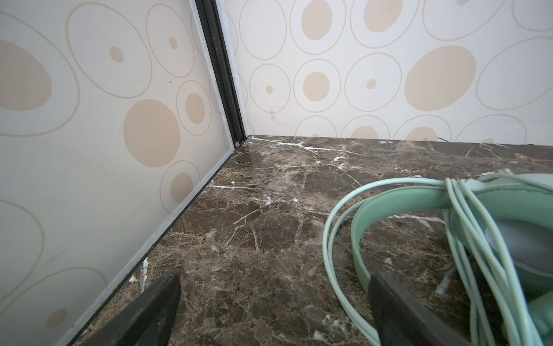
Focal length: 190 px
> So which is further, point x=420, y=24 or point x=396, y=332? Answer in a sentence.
Point x=420, y=24 is the farther one.
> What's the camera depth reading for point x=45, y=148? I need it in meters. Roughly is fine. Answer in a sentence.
The camera is 0.21 metres from point x=45, y=148.
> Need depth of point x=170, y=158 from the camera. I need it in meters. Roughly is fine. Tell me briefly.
Estimated at 0.36 metres.
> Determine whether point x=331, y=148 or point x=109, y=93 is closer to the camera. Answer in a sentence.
It's point x=109, y=93.
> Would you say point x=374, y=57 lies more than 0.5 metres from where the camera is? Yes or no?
no
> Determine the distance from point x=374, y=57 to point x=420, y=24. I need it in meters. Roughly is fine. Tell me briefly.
roughly 0.08 metres
